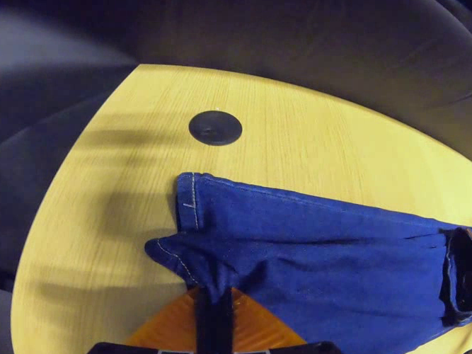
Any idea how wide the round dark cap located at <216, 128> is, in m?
Somewhere near 0.057 m.
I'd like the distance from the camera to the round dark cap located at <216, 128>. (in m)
0.233 m.
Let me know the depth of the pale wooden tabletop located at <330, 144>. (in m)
It's about 0.234 m away.
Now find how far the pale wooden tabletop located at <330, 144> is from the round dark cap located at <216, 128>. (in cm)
Around 13.3 cm, point to point.
